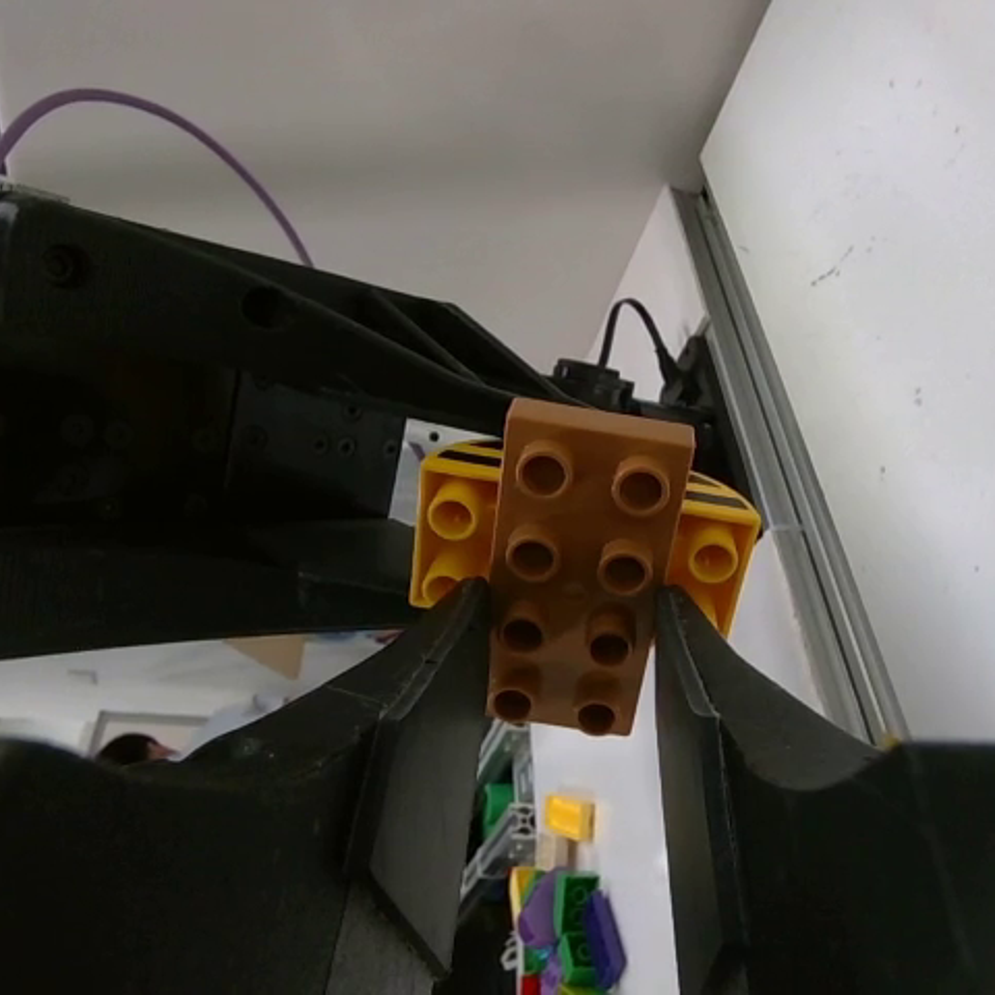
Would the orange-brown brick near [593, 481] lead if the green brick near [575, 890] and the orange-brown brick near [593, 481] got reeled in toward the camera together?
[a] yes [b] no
a
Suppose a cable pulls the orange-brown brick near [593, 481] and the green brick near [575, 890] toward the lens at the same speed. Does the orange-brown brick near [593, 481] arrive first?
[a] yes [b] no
a
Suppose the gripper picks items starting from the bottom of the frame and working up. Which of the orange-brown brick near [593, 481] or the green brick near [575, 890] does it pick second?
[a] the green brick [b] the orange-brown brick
b
